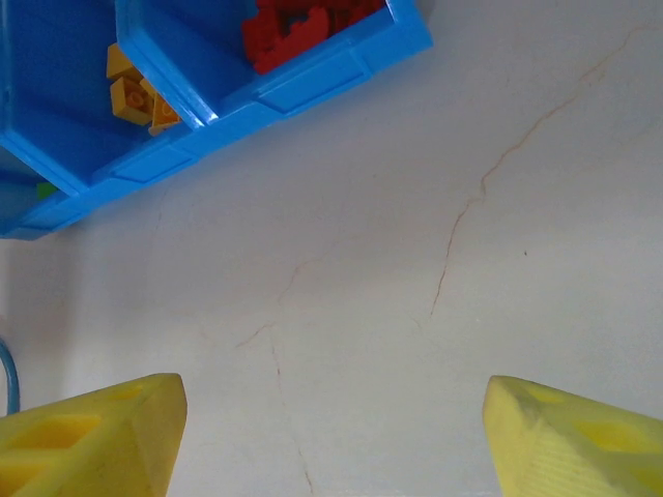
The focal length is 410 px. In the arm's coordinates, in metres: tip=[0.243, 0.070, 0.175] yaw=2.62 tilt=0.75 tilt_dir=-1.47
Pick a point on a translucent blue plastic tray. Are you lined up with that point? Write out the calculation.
Translucent blue plastic tray: at (63, 137)
Going straight down, the gripper lands at: (469, 336)
Gap right in the picture ≈ -0.306 m
Gap up in the picture ≈ 0.154 m
Picture right, in the arm's axes = (cos(yaw), sin(yaw)) = (cos(2.62), sin(2.62)) = (-0.867, 0.498)
Picture up, in the arm's axes = (-sin(yaw), cos(yaw)) = (-0.498, -0.867)
Move = gap right × picture right + gap up × picture up = -0.306 × (-0.867, 0.498) + 0.154 × (-0.498, -0.867) = (0.189, -0.286) m
New position = tip + move = (0.243, 0.070) + (0.189, -0.286) = (0.432, -0.216) m
Distance to move = √(0.189² + (-0.286)²) = 0.343 m
Lined up (within 0.02 m)? 0.343 ≥ 0.02, so no
